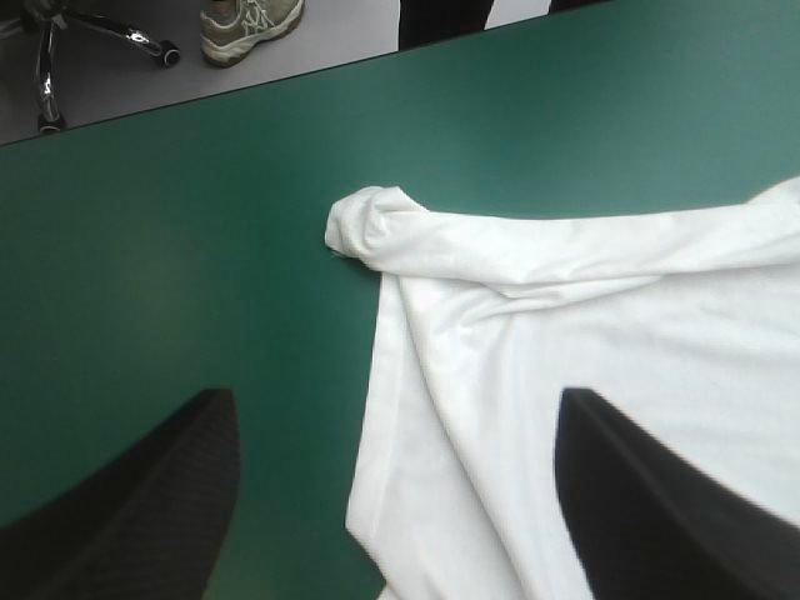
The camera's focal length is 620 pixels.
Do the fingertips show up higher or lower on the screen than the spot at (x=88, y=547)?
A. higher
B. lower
A.
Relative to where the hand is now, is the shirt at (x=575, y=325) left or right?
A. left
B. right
B.
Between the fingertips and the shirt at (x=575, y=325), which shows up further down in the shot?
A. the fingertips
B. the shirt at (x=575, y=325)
A.
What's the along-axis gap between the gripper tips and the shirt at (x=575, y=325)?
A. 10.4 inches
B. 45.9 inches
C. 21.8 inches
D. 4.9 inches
A.
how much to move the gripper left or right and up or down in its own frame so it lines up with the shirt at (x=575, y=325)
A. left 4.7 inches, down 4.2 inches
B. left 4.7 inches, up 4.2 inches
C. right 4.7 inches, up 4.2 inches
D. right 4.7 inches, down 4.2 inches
D.
